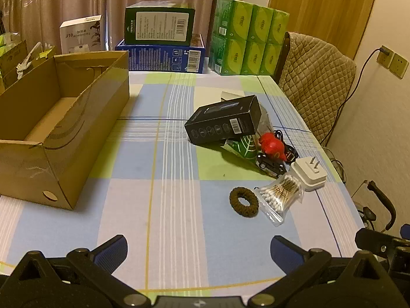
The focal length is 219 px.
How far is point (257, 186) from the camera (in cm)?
36.5
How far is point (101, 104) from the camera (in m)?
0.332
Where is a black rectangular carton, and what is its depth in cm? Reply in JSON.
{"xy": [225, 123], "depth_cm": 35.6}
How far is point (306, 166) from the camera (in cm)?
37.2
